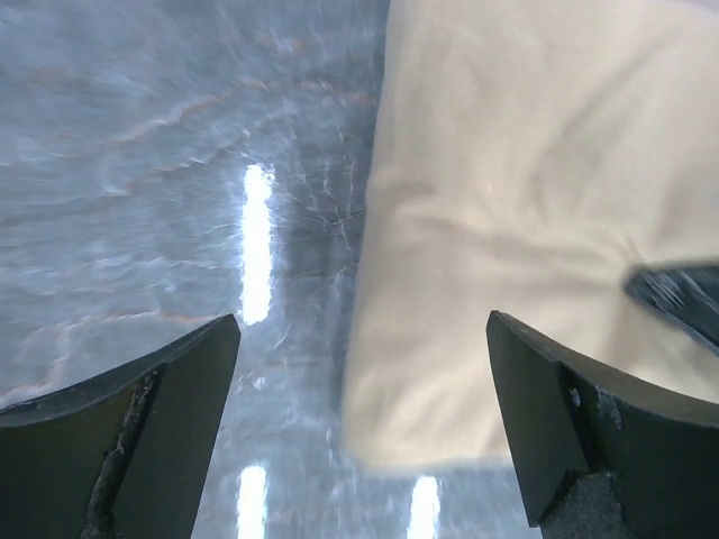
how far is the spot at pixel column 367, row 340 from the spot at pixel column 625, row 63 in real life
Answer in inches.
7.0 inches
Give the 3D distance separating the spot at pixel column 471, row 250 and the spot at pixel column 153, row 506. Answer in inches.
6.7 inches or so.
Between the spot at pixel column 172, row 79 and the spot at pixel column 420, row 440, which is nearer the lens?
The spot at pixel column 172, row 79 sits closer.
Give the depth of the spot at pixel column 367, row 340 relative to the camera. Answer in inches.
It's about 8.9 inches away.
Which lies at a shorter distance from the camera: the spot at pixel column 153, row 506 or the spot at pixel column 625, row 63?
It looks like the spot at pixel column 153, row 506 is nearer.
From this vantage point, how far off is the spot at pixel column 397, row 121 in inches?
About 8.0 inches.
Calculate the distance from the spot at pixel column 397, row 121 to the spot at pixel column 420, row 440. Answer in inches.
About 6.6 inches apart.
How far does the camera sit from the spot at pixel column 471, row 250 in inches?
Roughly 8.6 inches from the viewpoint.
